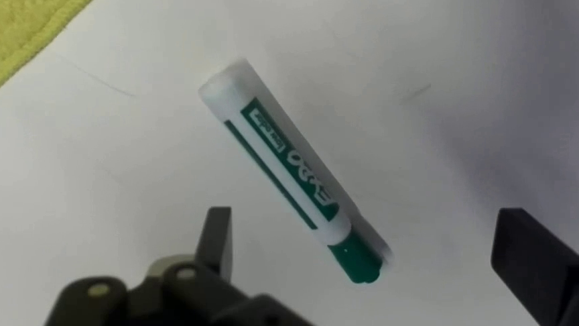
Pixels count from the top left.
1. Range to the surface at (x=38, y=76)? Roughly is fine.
0.21 meters
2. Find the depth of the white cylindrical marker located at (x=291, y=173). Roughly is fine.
0.21 meters
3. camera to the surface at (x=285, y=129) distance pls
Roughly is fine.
0.22 meters
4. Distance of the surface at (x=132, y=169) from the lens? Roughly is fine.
0.23 meters
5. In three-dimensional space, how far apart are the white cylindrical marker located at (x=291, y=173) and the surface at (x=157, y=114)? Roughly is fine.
0.07 meters
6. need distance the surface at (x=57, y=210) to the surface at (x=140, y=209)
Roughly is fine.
0.04 meters
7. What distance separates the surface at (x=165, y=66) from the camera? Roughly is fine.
0.21 meters
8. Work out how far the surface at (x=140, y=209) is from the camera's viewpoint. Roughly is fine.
0.23 meters
